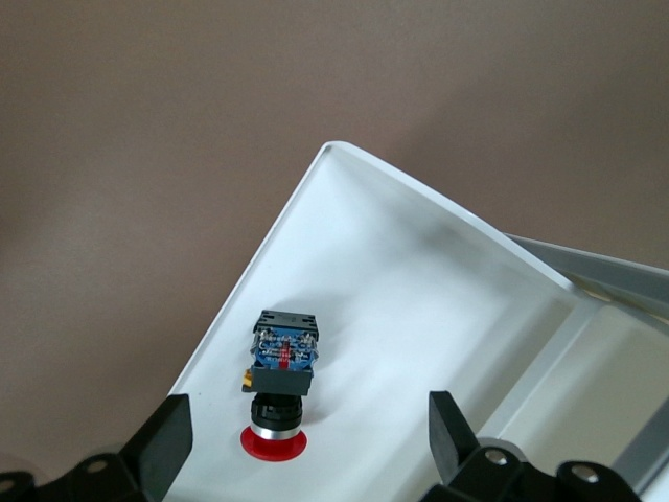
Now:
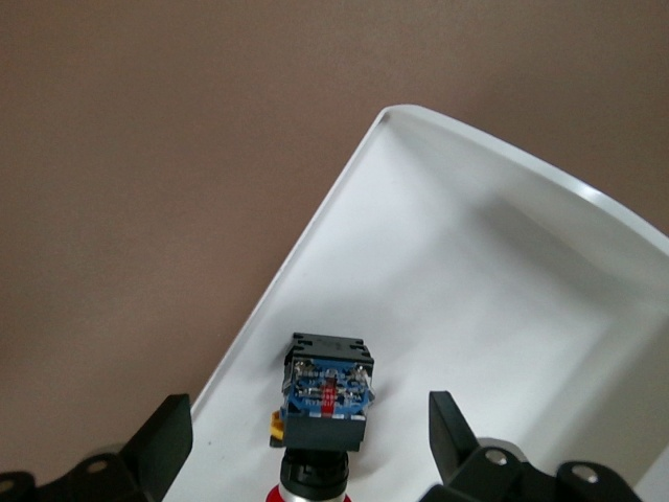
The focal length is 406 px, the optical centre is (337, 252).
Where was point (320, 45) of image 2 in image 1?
[293, 71]
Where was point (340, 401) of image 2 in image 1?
[292, 358]
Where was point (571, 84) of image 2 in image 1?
[510, 101]
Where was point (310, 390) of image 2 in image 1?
[271, 350]
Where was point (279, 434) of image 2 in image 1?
[248, 382]
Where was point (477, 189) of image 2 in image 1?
[401, 201]
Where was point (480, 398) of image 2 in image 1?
[408, 361]
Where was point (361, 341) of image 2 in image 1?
[312, 316]
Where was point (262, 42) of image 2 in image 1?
[245, 69]
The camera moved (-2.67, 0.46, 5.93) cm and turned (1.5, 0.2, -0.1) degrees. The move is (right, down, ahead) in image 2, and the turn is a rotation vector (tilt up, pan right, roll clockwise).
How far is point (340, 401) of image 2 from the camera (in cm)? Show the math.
In image 1: (292, 358)
Lens distortion: small
With the camera's turn undone = (292, 358) rotated by (-1.5, -0.2, 0.1) degrees = (290, 369)
Disparity in x = 290 - 340 = -50 px
Pixels from centre = 290 - 337 = -47 px
Depth = (focal length × move right - pixels from centre × move ahead) / disparity = (406 × (-2.67) - (-47) × 5.93) / (-50) = (-1084.02 - (-278.71)) / (-50) = -805.31 / (-50) = 16.1 cm
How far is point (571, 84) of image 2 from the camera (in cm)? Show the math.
In image 1: (510, 101)
Lens distortion: small
With the camera's turn undone = (510, 101) rotated by (-1.5, -0.2, 0.1) degrees = (507, 113)
Disparity in x = 507 - 571 = -64 px
Pixels from centre = 507 - 337 = 170 px
Depth = (focal length × move right - pixels from centre × move ahead) / disparity = (406 × (-2.67) - 170 × 5.93) / (-64) = (-1084.02 - 1008.1) / (-64) = -2092.12 / (-64) = 32.7 cm
